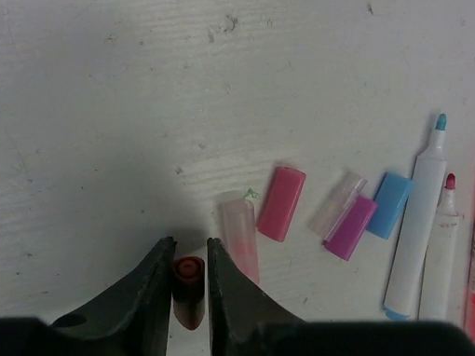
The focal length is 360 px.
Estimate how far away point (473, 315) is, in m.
0.22
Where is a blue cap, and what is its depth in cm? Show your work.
Location: (394, 189)
Opposite edges: (376, 235), (400, 176)
Span in pixels = sqrt((400 - 376)**2 + (235 - 176)**2) = 64 px
Physical span ~ 3.0 cm
Depth = focal length * physical span / span in pixels = 360 * 3.0 / 64 = 16.9 cm
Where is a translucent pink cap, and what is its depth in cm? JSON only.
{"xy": [237, 212], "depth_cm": 15.5}
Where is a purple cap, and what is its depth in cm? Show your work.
Location: (343, 243)
Opposite edges: (335, 253), (366, 198)
Span in pixels = sqrt((366 - 335)**2 + (253 - 198)**2) = 63 px
Physical span ~ 2.9 cm
Depth = focal length * physical span / span in pixels = 360 * 2.9 / 63 = 16.6 cm
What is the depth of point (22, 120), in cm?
12.0
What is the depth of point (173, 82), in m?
0.13
